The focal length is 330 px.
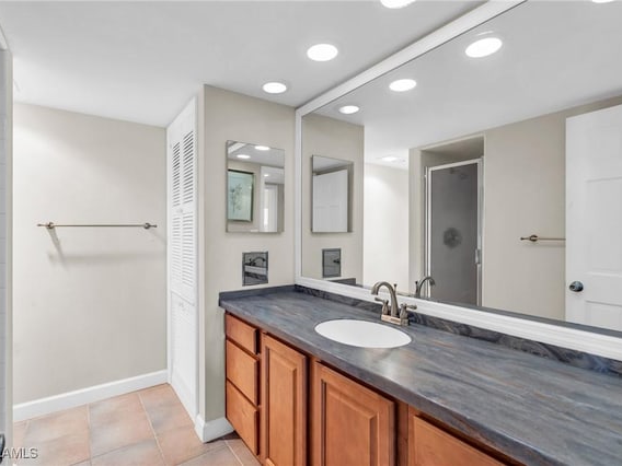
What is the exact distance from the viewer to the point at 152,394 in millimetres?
2698

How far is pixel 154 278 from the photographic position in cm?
285

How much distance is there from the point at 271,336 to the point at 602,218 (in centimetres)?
142

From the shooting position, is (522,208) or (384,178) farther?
(384,178)

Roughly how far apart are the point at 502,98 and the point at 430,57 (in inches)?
16.3

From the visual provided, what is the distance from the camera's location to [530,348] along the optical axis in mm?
1206

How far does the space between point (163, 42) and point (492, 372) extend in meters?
1.96

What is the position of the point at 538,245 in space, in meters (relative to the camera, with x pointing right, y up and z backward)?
(0.85, -0.05, -1.22)

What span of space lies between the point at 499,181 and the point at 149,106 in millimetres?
2342

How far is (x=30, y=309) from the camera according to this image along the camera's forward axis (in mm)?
2362

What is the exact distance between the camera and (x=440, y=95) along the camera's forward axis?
161cm

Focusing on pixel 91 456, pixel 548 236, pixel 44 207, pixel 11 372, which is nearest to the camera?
pixel 548 236

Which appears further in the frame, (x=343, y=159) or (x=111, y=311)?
(x=111, y=311)

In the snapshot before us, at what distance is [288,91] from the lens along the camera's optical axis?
2.16 metres

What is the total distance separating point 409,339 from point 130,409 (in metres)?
2.24

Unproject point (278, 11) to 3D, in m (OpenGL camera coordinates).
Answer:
(-0.14, 0.93, -1.39)

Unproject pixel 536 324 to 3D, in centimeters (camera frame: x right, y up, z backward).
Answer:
(82, -34, -121)

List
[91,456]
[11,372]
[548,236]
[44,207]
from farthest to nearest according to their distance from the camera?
[44,207], [91,456], [11,372], [548,236]

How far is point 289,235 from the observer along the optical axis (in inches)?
96.3

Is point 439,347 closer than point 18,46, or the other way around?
point 439,347

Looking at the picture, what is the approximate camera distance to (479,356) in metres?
1.19

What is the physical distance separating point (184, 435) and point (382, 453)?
1642mm

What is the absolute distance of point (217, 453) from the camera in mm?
1993
